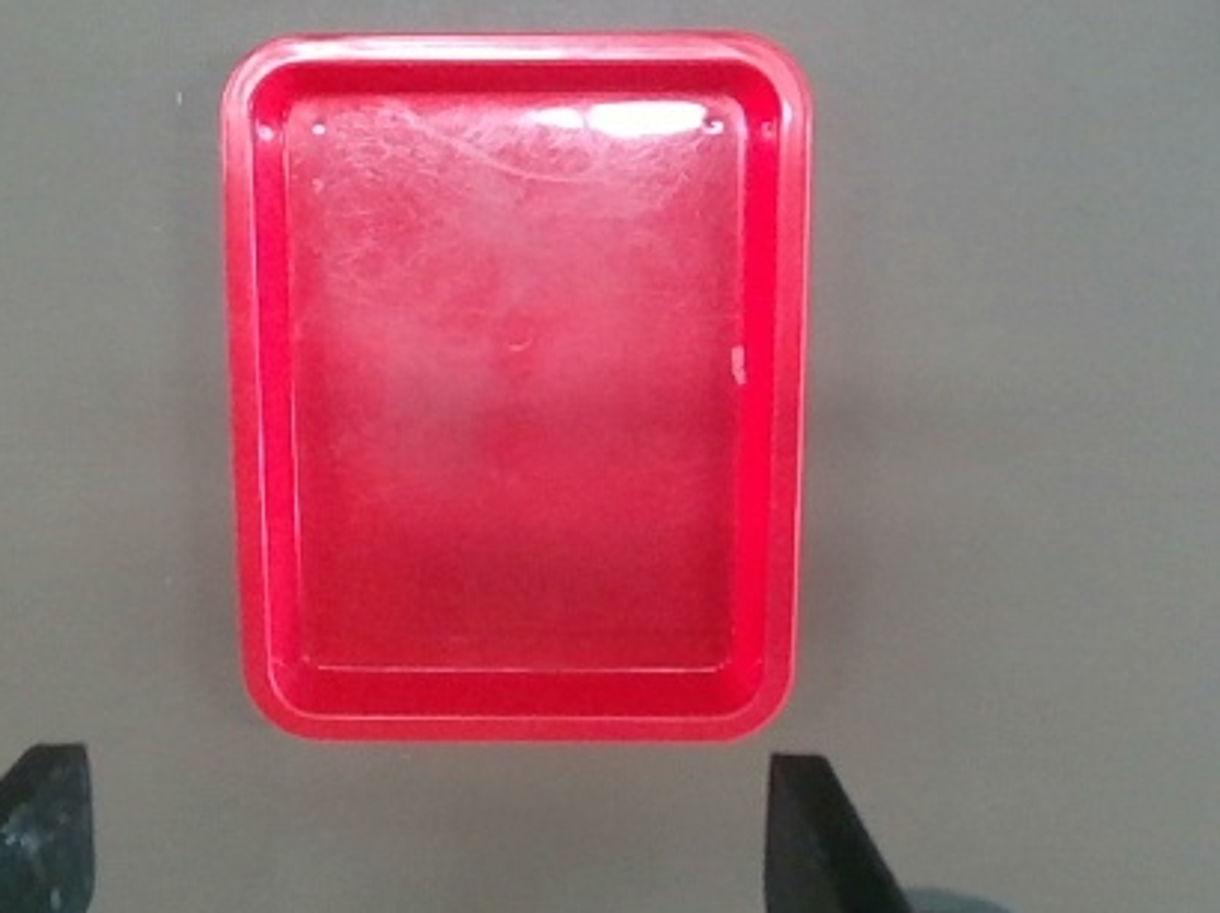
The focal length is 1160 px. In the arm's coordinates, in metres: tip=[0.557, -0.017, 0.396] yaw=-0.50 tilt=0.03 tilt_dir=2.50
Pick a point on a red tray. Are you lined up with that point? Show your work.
Red tray: pixel (510, 414)
Spot straight below the gripper: (510, 388)
Gap right in the picture ≈ -0.001 m
Gap up in the picture ≈ -0.013 m
Picture right, in the arm's axes = (cos(yaw), sin(yaw)) = (cos(-0.50), sin(-0.50)) = (0.878, -0.479)
Picture up, in the arm's axes = (-sin(yaw), cos(yaw)) = (0.479, 0.878)
Move = gap right × picture right + gap up × picture up = -0.001 × (0.878, -0.479) + (-0.013) × (0.479, 0.878) = (-0.007, -0.011) m
New position = tip + move = (0.557, -0.017) + (-0.007, -0.011) = (0.550, -0.028) m
Length of the move = √((-0.007)² + (-0.011)²) = 0.013 m
Lined up (within 0.02 m)? 0.013 < 0.02, so yes
